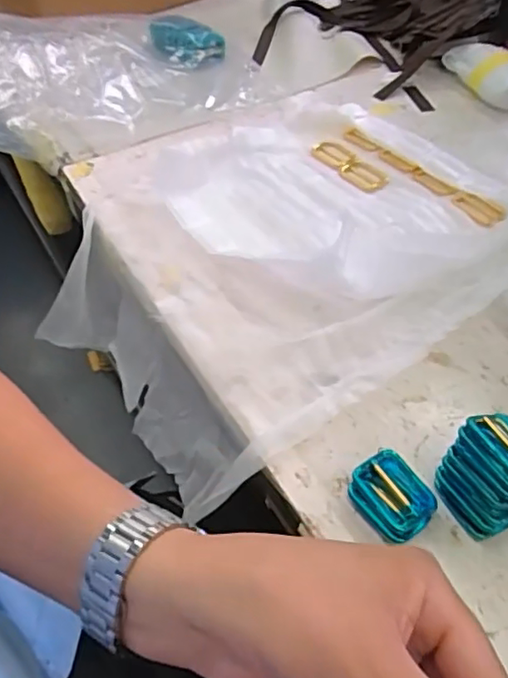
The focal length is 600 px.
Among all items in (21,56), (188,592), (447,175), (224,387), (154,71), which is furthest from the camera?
(154,71)

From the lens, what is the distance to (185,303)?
0.455 meters

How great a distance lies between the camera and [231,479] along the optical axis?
370 millimetres

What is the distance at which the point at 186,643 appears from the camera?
9.22 inches

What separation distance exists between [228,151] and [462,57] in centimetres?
30.7

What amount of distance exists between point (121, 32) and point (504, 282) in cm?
54.5

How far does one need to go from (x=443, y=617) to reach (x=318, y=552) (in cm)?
5.7

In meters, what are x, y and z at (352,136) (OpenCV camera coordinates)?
(0.102, -0.207, 0.611)

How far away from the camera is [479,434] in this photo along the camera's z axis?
1.017 ft

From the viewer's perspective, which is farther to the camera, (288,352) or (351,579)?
(288,352)

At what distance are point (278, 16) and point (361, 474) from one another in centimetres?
67.5

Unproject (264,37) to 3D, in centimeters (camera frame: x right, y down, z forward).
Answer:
(1.5, -39.1, 78.6)

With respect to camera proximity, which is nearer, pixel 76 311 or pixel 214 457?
pixel 214 457

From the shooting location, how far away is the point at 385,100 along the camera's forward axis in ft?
2.187

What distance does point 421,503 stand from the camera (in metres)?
0.321

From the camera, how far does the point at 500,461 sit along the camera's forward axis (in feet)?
0.966

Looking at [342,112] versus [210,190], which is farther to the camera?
[342,112]

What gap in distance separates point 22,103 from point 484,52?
49.2 centimetres

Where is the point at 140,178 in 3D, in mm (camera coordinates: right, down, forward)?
(-104, -149, 571)

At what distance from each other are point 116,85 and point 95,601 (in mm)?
564

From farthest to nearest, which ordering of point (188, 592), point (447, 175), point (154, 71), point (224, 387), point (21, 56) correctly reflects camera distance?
point (154, 71)
point (21, 56)
point (447, 175)
point (224, 387)
point (188, 592)

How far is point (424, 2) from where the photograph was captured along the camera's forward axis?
2.559 ft

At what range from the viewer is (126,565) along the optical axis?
24.3 cm
